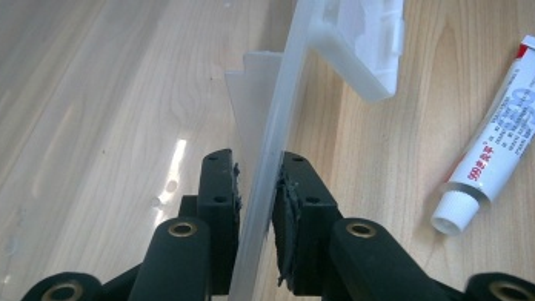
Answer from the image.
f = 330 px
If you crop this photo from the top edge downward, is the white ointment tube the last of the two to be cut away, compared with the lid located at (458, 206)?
No.
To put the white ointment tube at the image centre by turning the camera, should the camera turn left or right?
Right.
